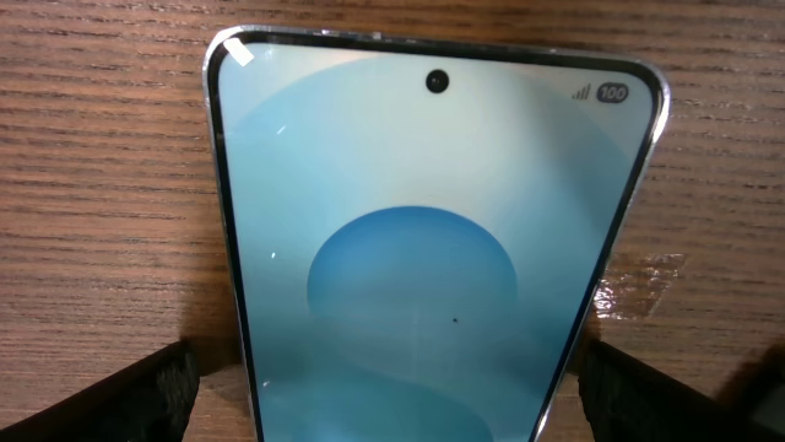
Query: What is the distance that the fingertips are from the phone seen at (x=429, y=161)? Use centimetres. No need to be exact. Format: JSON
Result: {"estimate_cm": 5}
